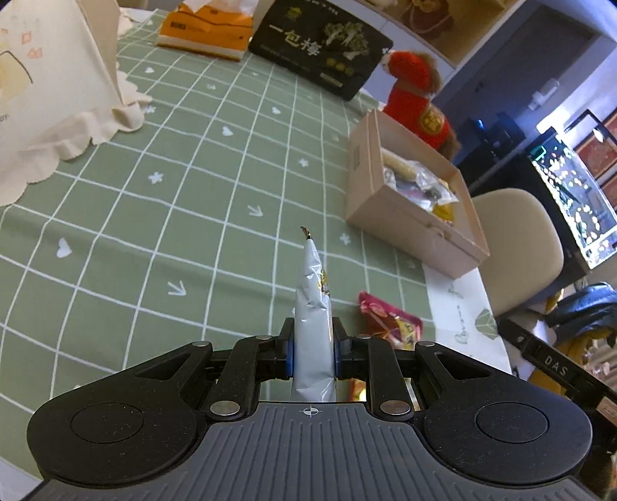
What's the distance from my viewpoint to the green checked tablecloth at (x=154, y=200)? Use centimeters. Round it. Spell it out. Twenty-two centimetres.
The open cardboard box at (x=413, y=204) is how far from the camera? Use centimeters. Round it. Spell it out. Twenty-nine centimetres.
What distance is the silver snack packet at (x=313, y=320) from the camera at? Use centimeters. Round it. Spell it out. Eleven centimetres.
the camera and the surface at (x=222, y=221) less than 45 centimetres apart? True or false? True.
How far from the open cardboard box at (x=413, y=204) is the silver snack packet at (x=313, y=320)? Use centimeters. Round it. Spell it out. Twenty-two centimetres.
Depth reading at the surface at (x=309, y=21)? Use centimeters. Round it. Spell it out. Forty-one centimetres.
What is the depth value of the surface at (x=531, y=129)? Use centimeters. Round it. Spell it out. One hundred fifty-seven centimetres.
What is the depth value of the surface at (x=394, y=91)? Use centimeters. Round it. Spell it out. Forty-six centimetres.
